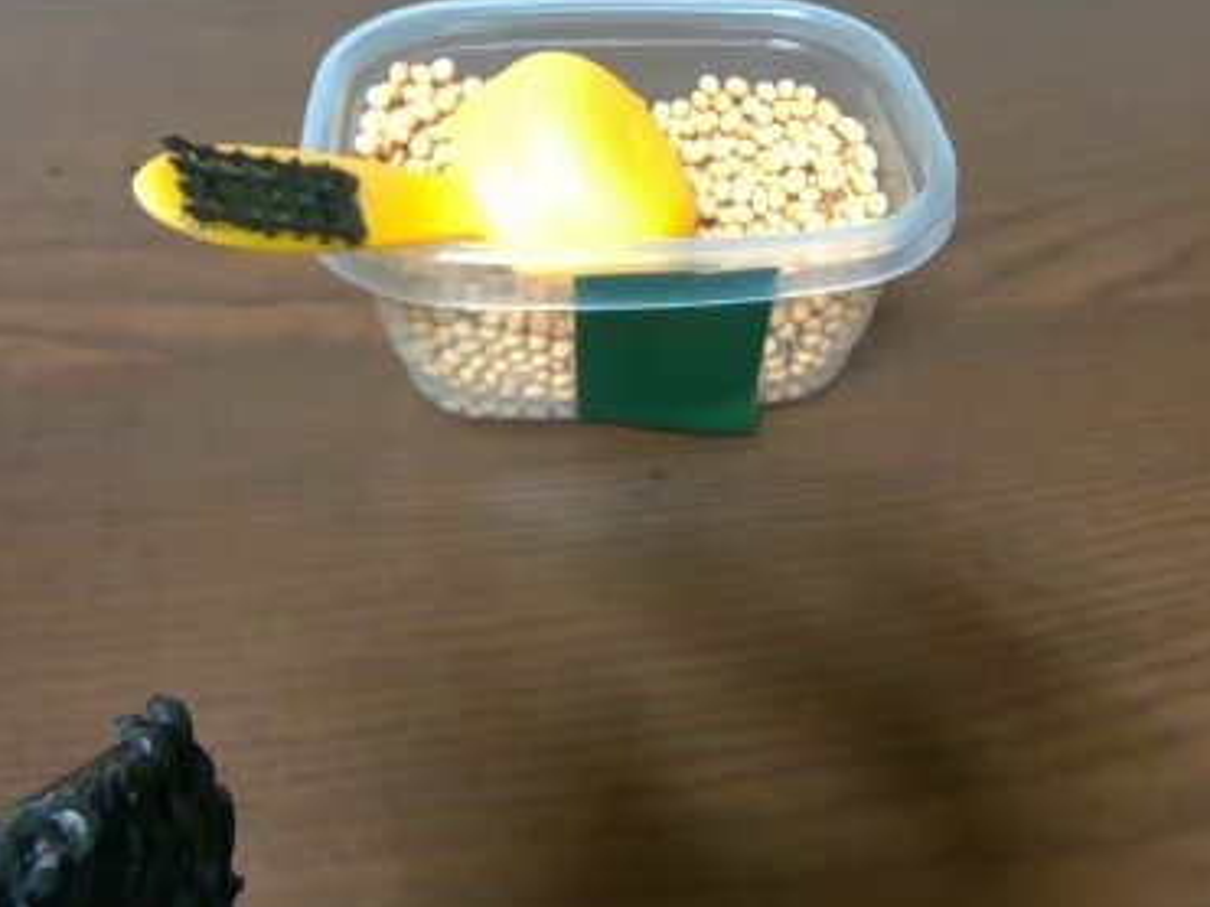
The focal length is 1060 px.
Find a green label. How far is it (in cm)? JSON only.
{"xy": [673, 327], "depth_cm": 25.4}
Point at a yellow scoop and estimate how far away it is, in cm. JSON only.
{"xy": [565, 181], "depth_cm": 23.8}
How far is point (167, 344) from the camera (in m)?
0.30
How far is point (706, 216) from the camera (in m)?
0.28
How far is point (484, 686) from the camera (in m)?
0.24
